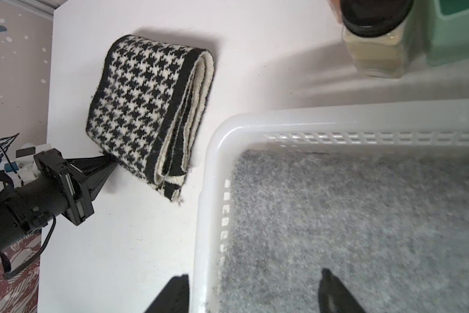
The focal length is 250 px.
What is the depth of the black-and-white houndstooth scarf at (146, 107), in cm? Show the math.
Actual size ≈ 17.4 cm
Edges: (129, 170), (164, 43)
Size in the image = √((164 − 129)² + (170 − 43)²) = 132 px
Depth = focal length × actual size ÷ size in the image = 250 × 17.4 ÷ 132 = 33.0 cm
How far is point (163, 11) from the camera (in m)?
0.42
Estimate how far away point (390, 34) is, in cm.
16.7
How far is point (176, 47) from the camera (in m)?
0.34
